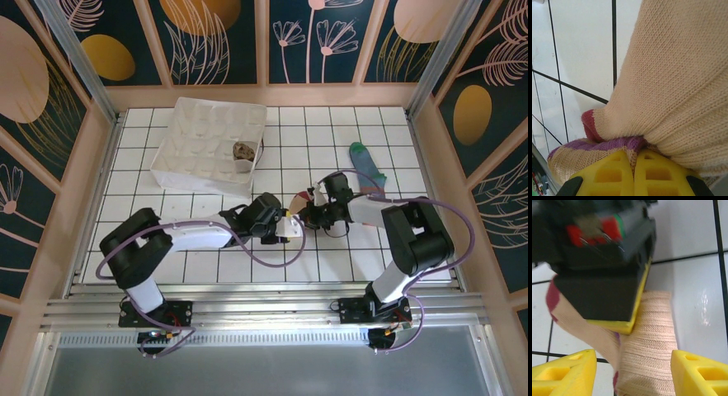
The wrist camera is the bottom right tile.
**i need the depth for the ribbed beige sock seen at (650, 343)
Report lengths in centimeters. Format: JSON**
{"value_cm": 11.7}

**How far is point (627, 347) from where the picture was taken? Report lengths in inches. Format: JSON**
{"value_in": 4.8}

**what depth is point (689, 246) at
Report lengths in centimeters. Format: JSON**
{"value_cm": 15.4}

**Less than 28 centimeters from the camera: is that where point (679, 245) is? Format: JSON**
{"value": true}

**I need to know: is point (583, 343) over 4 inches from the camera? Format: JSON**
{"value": true}

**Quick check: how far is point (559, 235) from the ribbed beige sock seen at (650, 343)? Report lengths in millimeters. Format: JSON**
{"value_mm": 89}

